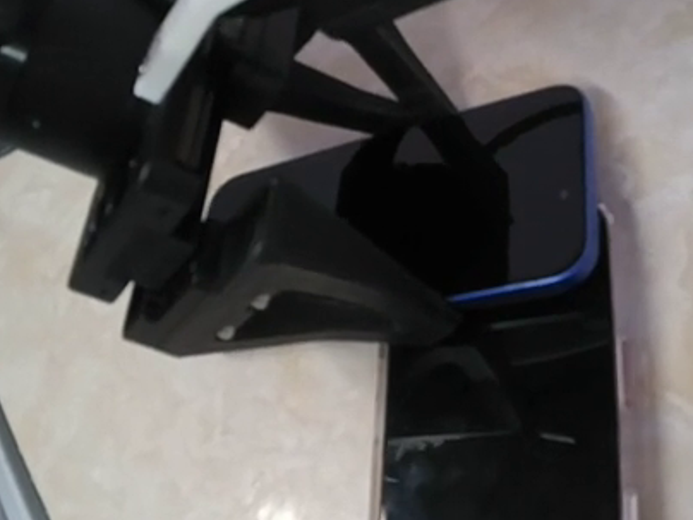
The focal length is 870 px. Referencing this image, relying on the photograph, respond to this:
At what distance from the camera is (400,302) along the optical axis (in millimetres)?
229

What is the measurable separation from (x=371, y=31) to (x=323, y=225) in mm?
78

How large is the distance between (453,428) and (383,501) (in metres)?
0.029

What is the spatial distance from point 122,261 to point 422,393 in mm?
95

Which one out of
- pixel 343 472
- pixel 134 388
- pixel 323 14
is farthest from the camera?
pixel 134 388

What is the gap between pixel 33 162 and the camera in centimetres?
40.8

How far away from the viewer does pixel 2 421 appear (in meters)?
0.346

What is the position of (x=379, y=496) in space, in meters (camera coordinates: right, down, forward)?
(0.009, 0.068, 0.246)

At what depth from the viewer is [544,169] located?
25.1 cm

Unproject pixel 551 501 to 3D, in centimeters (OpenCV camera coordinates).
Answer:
(5.4, 6.4, 22.2)

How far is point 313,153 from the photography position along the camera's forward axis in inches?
12.00

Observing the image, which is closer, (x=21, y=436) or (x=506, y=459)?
(x=506, y=459)

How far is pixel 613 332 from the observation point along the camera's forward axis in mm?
232

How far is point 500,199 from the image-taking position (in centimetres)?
25.5

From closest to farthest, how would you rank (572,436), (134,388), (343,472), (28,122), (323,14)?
1. (323,14)
2. (28,122)
3. (572,436)
4. (343,472)
5. (134,388)

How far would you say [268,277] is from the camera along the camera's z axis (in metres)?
0.199

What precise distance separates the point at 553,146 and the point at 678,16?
7.2 cm

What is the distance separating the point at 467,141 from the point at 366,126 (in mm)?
37

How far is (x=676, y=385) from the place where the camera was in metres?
0.227

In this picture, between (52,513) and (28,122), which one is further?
(52,513)

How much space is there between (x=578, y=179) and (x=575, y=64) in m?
0.061

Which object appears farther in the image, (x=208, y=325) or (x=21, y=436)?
(x=21, y=436)

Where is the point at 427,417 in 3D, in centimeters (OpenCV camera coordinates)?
(2.3, 4.5, 24.9)
